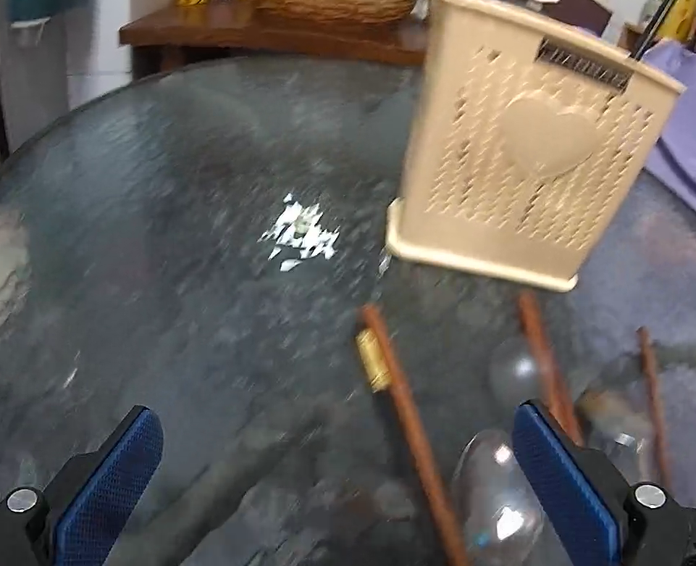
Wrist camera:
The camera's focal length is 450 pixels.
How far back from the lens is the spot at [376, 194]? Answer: 32.8 cm
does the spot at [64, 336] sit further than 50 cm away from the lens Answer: no
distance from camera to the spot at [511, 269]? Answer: 27.4 cm
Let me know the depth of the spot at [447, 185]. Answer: 24.1 cm
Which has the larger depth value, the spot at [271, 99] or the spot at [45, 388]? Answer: the spot at [271, 99]
